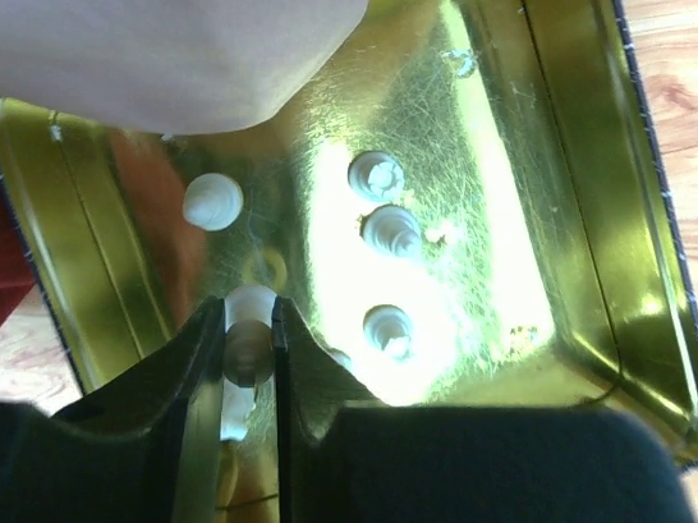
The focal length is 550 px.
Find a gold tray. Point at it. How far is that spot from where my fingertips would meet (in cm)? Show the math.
Where the fingertips would meet: pixel (250, 312), depth: about 14.9 cm
Gold tray: pixel (478, 82), depth: about 19.1 cm
Forward = object depth - fingertip depth = 19.1 - 14.9 = 4.2 cm
Right of the fingertips: about 7.8 cm
Down from the fingertips: about -7.4 cm
Straight-line distance = sqrt(forward^2 + right^2 + down^2) = sqrt(4.2^2 + 7.8^2 + (-7.4)^2) = 11.5 cm
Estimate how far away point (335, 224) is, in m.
0.199
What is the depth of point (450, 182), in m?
0.195
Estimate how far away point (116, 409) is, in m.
0.074
